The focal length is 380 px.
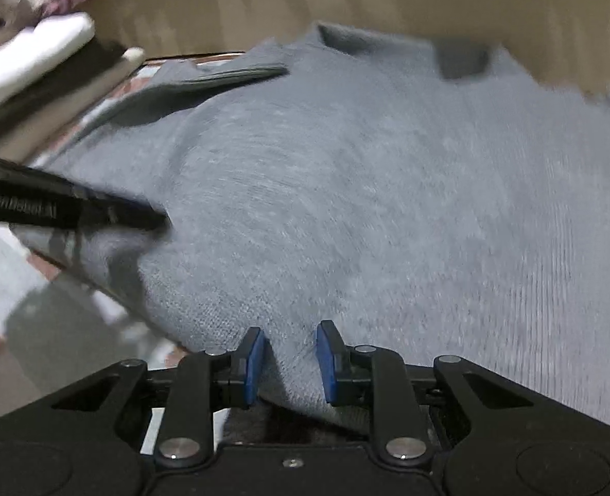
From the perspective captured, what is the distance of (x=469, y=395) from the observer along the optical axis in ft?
0.24

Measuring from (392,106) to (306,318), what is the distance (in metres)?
0.20

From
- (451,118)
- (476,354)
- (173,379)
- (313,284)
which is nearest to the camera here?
(173,379)

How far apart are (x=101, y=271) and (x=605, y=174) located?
32.7cm

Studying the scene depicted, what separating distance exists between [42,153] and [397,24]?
472 mm

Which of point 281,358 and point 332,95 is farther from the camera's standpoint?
point 332,95

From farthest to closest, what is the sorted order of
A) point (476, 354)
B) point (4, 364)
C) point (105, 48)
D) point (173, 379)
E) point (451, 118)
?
point (105, 48) → point (451, 118) → point (4, 364) → point (476, 354) → point (173, 379)

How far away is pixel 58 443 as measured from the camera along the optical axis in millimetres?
49

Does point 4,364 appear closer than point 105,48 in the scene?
Yes

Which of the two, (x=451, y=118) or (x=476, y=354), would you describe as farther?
(x=451, y=118)

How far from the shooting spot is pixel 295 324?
0.14 metres

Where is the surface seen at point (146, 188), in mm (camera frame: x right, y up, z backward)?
(-101, 38, -230)

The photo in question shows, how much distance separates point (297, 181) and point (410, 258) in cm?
7.7

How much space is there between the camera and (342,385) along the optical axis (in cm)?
9.4

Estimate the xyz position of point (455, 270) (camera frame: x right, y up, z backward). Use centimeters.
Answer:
(7.2, -1.0, -17.2)

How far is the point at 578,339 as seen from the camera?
13.5 centimetres

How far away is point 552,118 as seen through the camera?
23.9 centimetres

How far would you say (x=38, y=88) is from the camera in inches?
15.80

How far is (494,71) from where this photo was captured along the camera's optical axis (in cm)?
28.9

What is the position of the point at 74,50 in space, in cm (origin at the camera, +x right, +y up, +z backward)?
(-33.7, 29.4, -43.5)

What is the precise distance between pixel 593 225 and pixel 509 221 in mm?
57

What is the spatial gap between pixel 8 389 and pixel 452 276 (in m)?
0.27

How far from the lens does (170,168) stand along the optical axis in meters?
0.24
